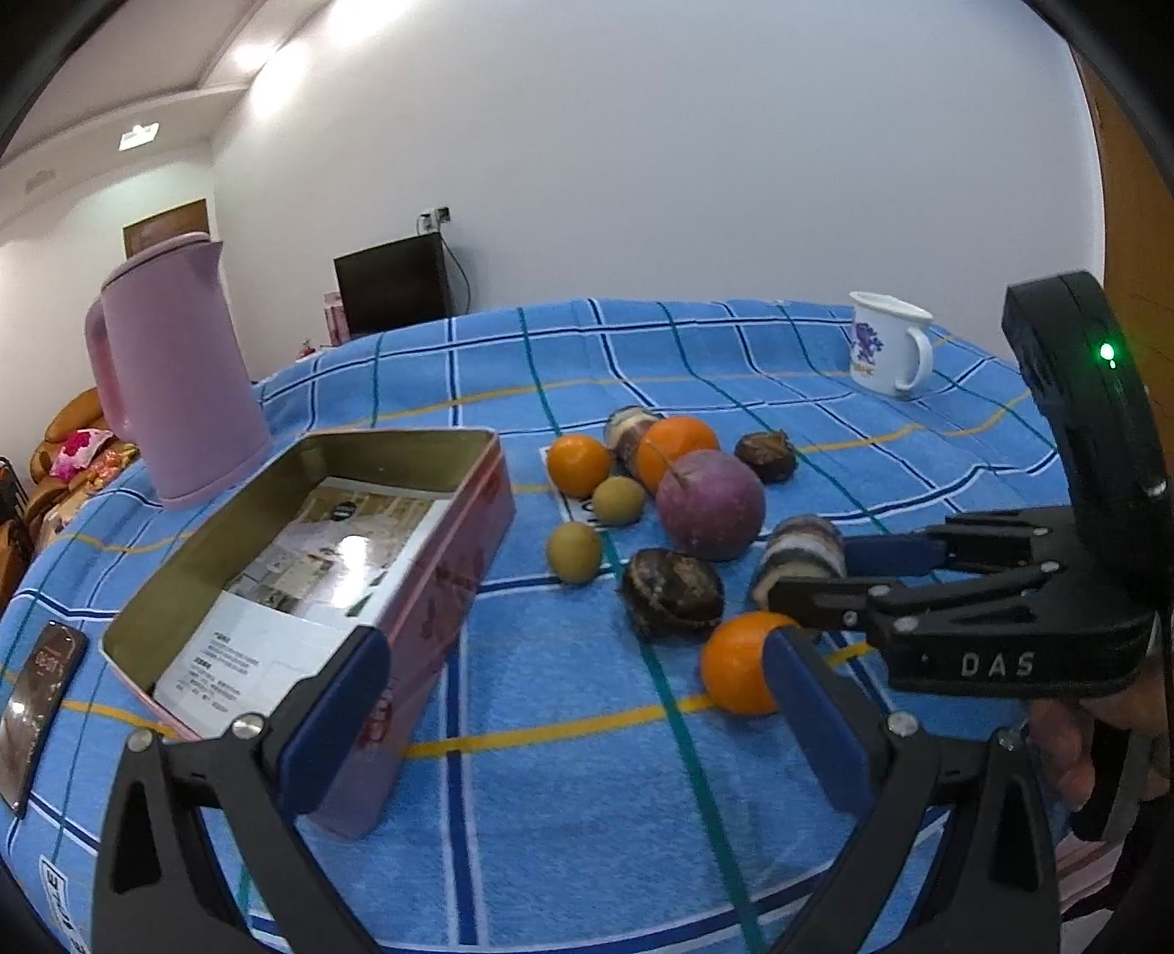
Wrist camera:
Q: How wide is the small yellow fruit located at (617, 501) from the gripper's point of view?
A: about 1.1 inches
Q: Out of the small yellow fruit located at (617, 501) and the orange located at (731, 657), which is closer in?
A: the orange
